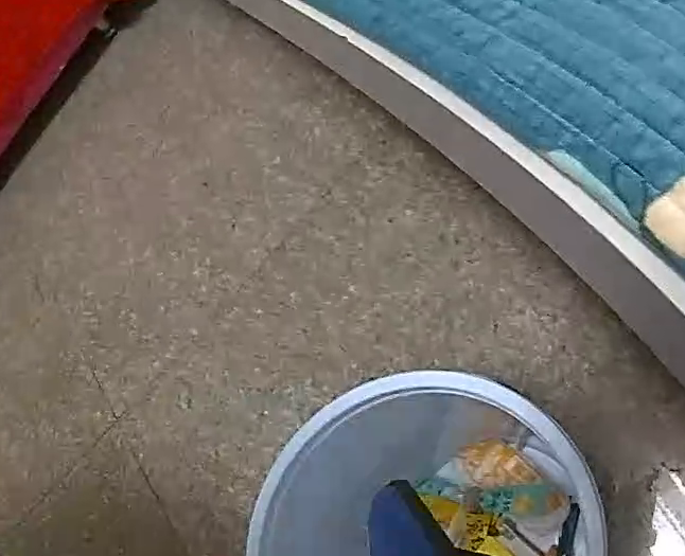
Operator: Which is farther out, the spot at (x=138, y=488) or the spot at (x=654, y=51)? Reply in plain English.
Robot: Looks like the spot at (x=138, y=488).
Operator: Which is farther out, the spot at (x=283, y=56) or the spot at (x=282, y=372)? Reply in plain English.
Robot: Looks like the spot at (x=283, y=56).
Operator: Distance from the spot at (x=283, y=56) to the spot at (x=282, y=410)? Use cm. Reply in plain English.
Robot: Roughly 51.6 cm.
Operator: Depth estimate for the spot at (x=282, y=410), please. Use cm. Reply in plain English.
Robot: Depth: 77.3 cm.
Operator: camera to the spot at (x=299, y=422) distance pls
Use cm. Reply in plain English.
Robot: 76.0 cm, roughly.
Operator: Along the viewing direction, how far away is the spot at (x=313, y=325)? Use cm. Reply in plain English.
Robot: Somewhere near 79.1 cm.
